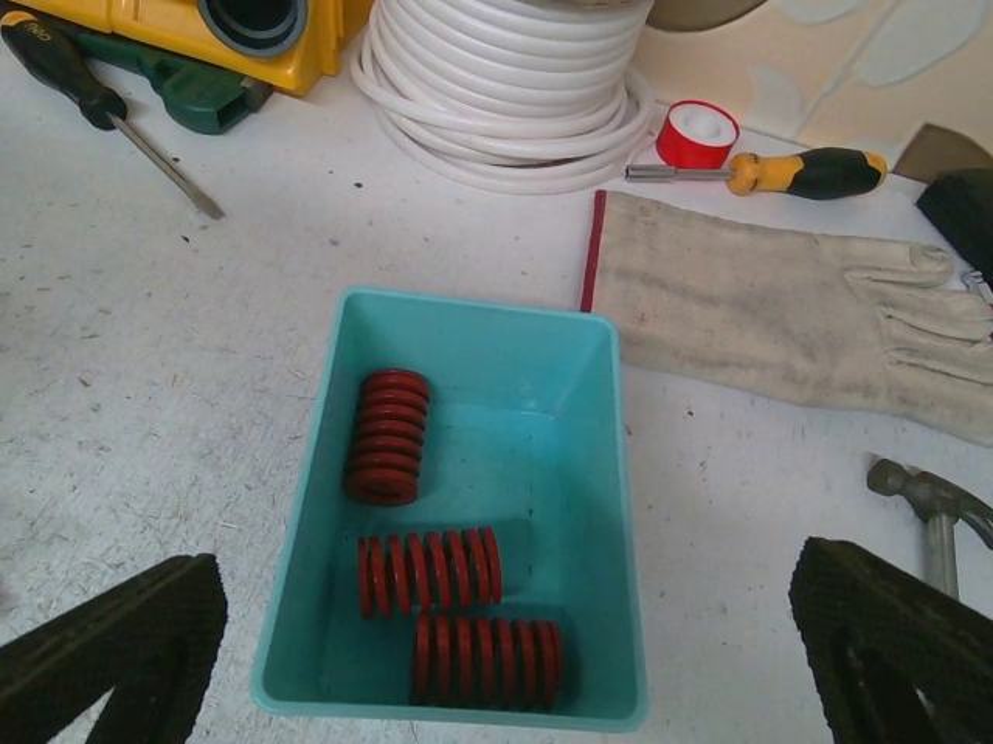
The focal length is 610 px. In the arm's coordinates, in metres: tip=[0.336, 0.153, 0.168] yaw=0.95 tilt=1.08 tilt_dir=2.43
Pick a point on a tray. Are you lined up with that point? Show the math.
Tray: pixel (587, 450)
Going straight down, the gripper lands at: (438, 679)
Offset right in the image: about 0.052 m
Offset up in the image: about 0.083 m
Image right, in the arm's axes = (cos(yaw), sin(yaw)) = (cos(0.95), sin(0.95)) = (0.582, 0.813)
Image up, in the arm's axes = (-sin(yaw), cos(yaw)) = (-0.813, 0.582)
Move = offset right * image right + offset up * image up = 0.052 * (0.582, 0.813) + 0.083 * (-0.813, 0.582) = (-0.037, 0.091) m
Target = tip + move = (0.336, 0.153) + (-0.037, 0.091) = (0.299, 0.244) m
Distance to move = sqrt((-0.037)^2 + 0.091^2) = 0.098 m
Lined up (within 0.02 m)? 0.098 >= 0.02, so no
